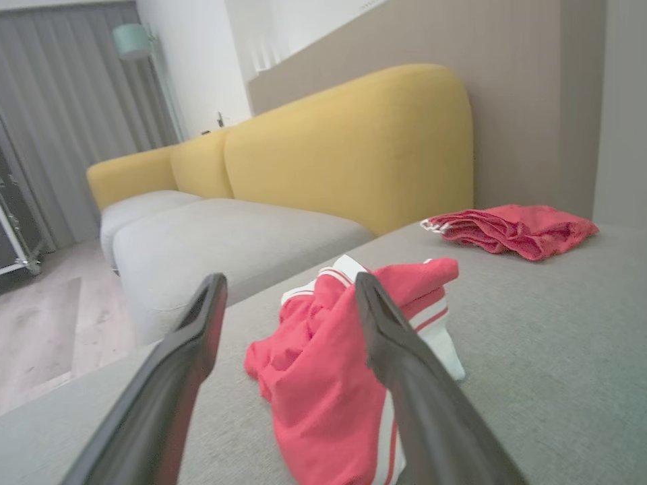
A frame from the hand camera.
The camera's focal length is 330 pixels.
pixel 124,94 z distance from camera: 3089 mm.
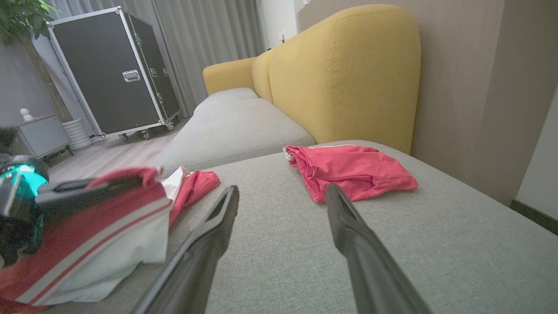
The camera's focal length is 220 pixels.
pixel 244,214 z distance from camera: 313 mm.
